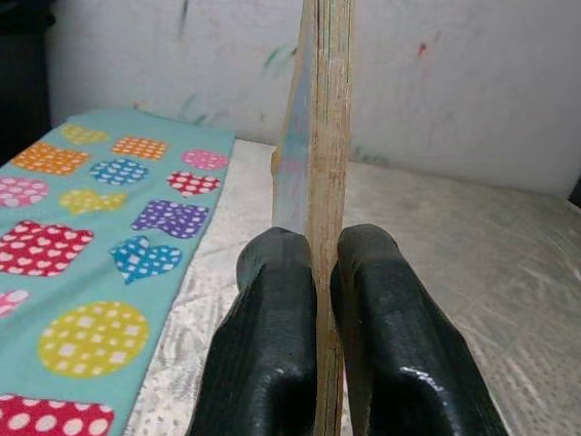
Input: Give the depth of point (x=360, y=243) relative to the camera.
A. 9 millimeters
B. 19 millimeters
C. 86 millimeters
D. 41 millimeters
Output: C
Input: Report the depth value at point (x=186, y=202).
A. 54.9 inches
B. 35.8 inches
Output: B
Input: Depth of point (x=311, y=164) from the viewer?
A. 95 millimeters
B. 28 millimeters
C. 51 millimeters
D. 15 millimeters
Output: A
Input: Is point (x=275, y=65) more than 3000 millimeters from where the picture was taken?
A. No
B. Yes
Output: A
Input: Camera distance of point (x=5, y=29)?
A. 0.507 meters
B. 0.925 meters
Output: B
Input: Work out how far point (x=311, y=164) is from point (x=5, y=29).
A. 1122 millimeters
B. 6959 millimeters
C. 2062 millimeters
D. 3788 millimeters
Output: A
